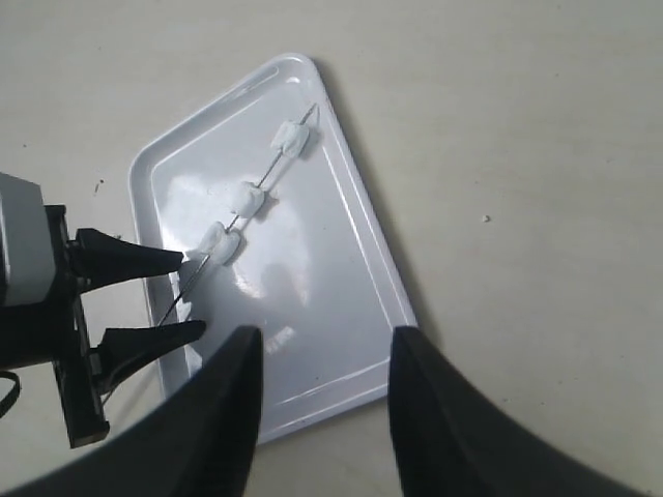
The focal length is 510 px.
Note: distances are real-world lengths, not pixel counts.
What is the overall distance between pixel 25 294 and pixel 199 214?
0.160 metres

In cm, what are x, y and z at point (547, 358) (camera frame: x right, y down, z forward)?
(11.5, 7.0, 27.2)

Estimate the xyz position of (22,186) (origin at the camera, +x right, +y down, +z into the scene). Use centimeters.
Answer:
(-16.6, -2.2, 27.8)

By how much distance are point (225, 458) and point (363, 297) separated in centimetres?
24.8

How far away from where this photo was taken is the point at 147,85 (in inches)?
19.06

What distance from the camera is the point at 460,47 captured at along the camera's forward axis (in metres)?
0.340

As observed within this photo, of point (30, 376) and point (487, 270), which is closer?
point (487, 270)

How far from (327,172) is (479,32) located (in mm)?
135

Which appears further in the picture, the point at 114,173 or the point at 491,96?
the point at 114,173

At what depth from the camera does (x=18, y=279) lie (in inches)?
10.13

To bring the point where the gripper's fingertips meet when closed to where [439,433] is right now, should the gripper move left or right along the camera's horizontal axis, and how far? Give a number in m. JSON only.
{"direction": "right", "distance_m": 0.017}

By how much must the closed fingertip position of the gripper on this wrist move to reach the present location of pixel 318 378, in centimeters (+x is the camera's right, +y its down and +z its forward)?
(-0.7, 6.6, 20.8)

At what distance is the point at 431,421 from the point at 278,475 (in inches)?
10.98

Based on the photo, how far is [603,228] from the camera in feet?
0.899

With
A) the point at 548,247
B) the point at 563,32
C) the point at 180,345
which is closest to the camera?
the point at 548,247

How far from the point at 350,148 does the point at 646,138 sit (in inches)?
6.96

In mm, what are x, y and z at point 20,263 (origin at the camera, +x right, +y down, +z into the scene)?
(-155, 18, 259)

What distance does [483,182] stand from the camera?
0.310 m

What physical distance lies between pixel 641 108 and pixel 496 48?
0.094 m

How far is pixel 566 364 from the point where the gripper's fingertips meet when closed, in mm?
195

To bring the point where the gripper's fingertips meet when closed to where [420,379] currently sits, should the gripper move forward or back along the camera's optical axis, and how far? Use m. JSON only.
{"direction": "back", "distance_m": 0.028}

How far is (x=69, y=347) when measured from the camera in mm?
291

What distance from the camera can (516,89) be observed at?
1.034 ft

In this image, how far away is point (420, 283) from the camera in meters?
0.314

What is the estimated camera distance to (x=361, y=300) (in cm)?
32.7

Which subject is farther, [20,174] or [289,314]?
[20,174]

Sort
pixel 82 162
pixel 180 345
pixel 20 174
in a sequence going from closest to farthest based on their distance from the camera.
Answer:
1. pixel 180 345
2. pixel 82 162
3. pixel 20 174
